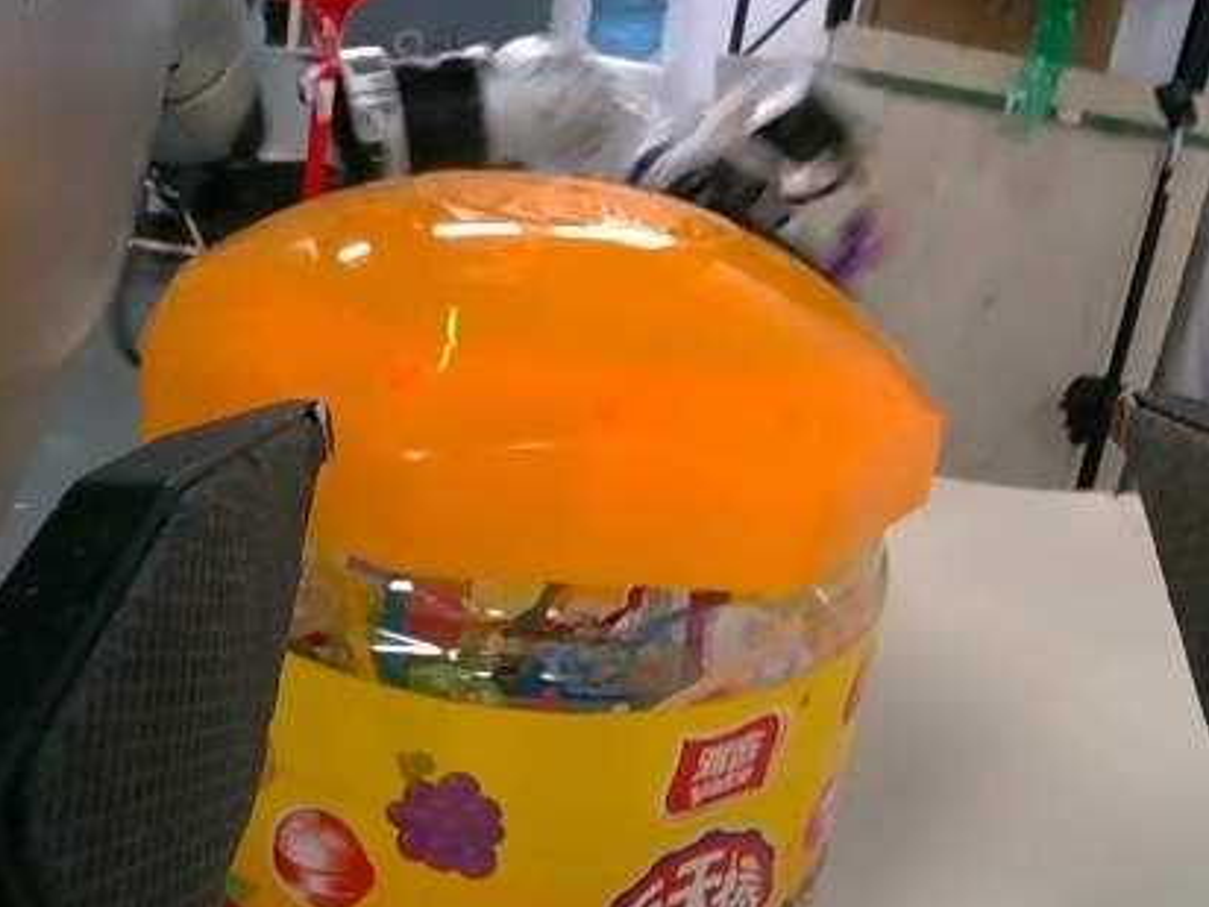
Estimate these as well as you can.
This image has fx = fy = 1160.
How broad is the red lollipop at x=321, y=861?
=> Roughly 0.017 m.
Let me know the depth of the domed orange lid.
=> Roughly 0.163 m.
